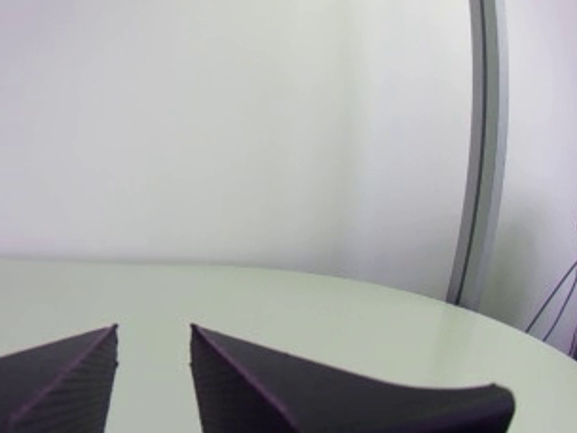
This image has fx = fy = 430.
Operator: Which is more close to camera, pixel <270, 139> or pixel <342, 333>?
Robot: Pixel <342, 333>
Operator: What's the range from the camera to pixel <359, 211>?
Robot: 34.7 inches
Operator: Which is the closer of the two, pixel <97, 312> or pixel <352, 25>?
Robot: Pixel <97, 312>
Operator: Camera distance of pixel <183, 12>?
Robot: 27.6 inches
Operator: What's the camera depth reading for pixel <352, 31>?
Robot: 31.6 inches
